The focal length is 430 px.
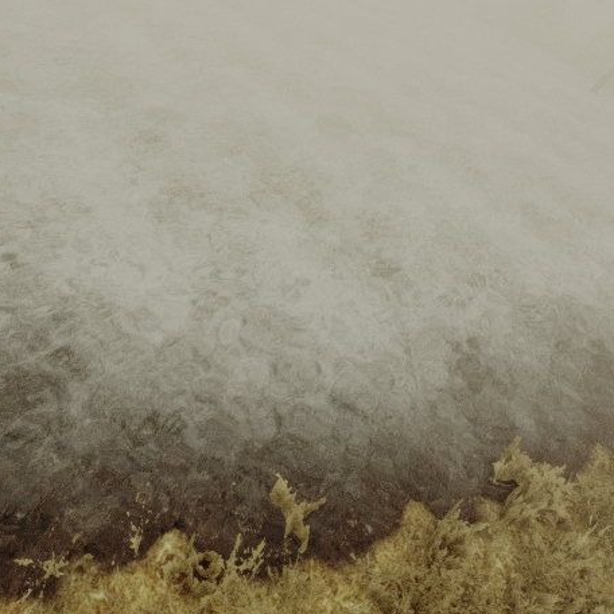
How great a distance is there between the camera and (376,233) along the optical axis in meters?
7.53

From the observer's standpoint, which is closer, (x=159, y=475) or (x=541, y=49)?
(x=159, y=475)

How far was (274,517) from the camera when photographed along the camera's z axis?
3835mm

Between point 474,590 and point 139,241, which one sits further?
point 139,241

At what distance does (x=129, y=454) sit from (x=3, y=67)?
31.9ft

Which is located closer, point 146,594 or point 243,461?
point 146,594

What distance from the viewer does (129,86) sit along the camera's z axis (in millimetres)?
9650

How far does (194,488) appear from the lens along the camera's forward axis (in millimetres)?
3851

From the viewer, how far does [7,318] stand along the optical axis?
4.65 m

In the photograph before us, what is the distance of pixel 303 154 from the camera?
9137 millimetres

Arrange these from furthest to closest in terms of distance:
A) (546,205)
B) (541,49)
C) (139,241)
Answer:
1. (541,49)
2. (546,205)
3. (139,241)

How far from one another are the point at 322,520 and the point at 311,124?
29.8 ft

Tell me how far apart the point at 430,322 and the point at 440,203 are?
3.70 metres

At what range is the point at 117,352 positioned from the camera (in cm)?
467

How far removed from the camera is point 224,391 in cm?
463

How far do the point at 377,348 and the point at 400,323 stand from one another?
0.65 m

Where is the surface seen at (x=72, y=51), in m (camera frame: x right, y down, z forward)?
(-6.03, -6.55, 10.39)

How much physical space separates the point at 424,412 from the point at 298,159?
237 inches

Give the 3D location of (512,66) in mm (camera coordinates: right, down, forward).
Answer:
(9847, -11591, 20193)

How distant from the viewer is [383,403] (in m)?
4.98

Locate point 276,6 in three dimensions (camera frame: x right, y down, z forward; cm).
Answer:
(-148, -1468, 1986)

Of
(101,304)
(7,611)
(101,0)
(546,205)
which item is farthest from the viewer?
(101,0)

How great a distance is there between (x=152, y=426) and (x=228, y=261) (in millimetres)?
2700
